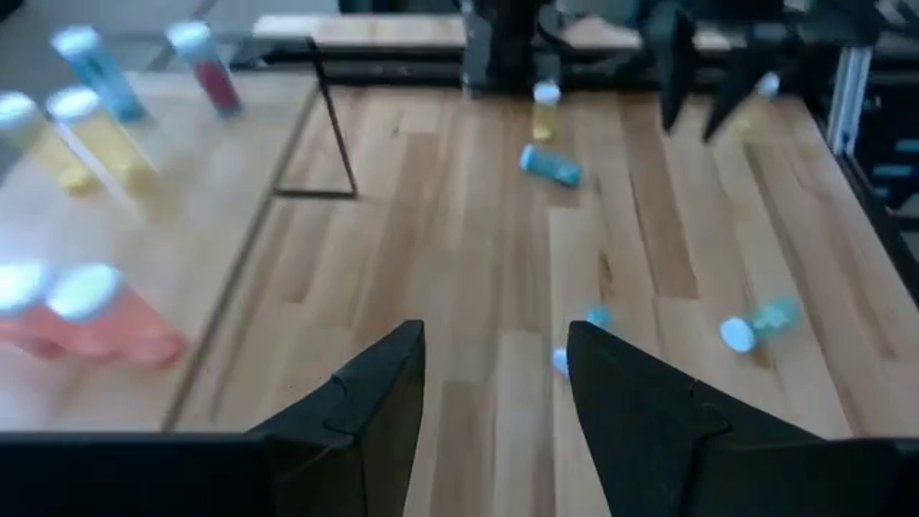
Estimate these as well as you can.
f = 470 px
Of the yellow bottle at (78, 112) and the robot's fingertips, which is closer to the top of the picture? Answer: The yellow bottle at (78, 112) is closer to the top edge than the robot's fingertips.
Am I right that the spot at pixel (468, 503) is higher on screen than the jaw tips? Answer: No.
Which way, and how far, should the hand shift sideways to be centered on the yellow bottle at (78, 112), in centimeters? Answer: Lining my fingers up with the yellow bottle at (78, 112) takes a sideways move of 23.5 centimeters to the left.
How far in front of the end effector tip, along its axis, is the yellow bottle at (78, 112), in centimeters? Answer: The remaining forward travel before the fingers are even with the yellow bottle at (78, 112) is 18.5 centimeters.
